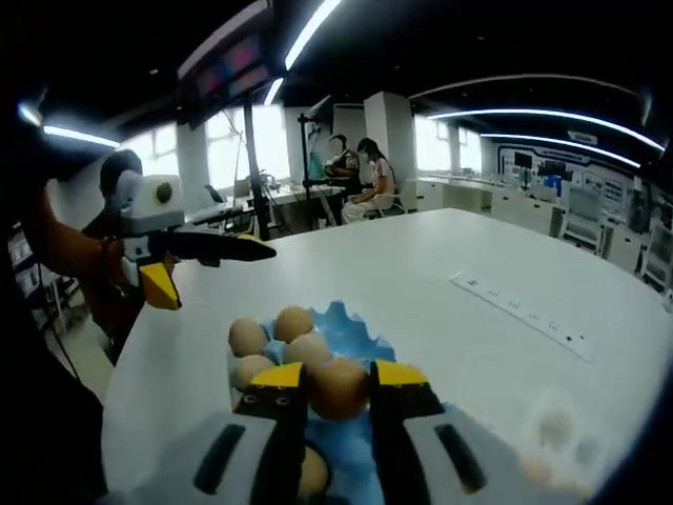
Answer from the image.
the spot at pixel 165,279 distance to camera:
0.1 meters
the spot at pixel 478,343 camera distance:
0.2 meters
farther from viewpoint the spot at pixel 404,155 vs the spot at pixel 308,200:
the spot at pixel 404,155
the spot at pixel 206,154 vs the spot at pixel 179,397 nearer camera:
the spot at pixel 179,397
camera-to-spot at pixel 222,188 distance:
3.6 meters
